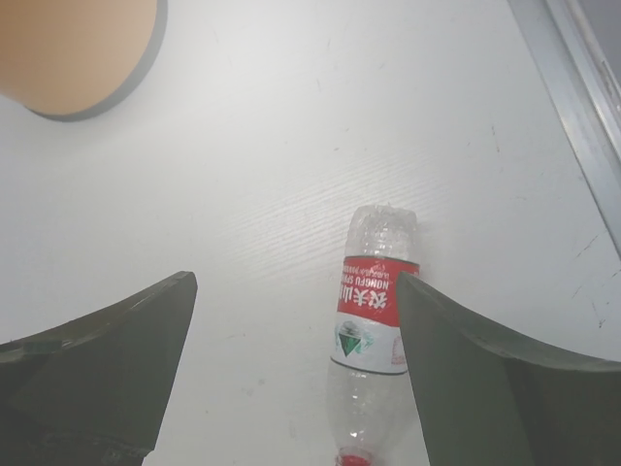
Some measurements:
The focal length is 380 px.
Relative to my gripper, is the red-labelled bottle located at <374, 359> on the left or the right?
It's right for the red-labelled bottle located at <374, 359>.
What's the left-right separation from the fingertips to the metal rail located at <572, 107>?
23.6 cm right or so.
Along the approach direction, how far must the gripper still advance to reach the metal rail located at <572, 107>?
Approx. 22.0 cm.
